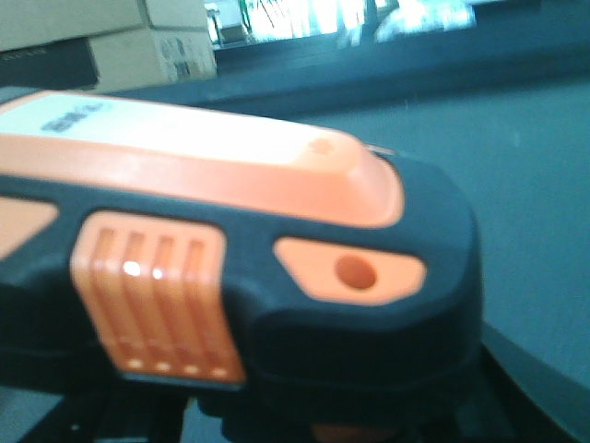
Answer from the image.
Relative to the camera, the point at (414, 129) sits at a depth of 574 millimetres.
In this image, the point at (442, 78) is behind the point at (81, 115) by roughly 566 millimetres.
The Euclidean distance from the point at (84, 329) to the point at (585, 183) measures 433 millimetres.
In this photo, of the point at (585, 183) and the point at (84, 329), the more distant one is the point at (585, 183).
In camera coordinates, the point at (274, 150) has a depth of 79 millimetres.
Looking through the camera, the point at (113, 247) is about 62 millimetres away.
